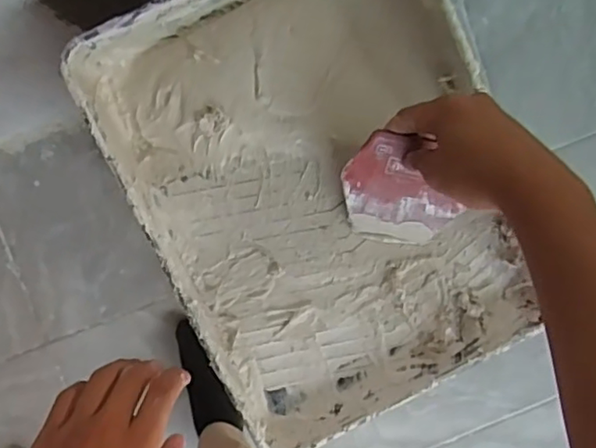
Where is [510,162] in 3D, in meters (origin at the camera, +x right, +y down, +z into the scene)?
(0.122, -0.036, 0.356)

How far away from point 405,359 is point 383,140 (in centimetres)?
18.5

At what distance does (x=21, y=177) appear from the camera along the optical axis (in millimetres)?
920

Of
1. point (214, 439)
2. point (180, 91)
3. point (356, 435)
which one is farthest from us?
point (356, 435)

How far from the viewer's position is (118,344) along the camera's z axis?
95.6cm

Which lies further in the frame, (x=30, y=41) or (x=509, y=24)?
(x=509, y=24)

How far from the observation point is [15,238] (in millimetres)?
924

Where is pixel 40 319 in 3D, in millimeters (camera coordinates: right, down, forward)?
(-397, 146, 939)

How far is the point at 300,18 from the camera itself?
1.586ft

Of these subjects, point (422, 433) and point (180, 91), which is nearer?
point (180, 91)

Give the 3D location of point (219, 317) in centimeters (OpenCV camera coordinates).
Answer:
(-6.3, 7.5, 49.7)

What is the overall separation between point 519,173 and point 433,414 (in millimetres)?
744

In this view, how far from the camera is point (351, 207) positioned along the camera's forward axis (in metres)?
0.487

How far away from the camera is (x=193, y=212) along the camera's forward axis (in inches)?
19.56

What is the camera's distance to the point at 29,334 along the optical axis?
940 mm

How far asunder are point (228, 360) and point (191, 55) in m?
0.243

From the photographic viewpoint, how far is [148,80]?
48.5cm

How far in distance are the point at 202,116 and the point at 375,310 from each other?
0.211 metres

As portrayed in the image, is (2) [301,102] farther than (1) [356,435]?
No

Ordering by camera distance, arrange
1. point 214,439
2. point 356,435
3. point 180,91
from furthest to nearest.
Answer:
1. point 356,435
2. point 214,439
3. point 180,91

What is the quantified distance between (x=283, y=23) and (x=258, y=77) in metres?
0.046

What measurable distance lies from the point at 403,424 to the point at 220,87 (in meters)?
0.716

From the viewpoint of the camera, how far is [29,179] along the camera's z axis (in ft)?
3.023
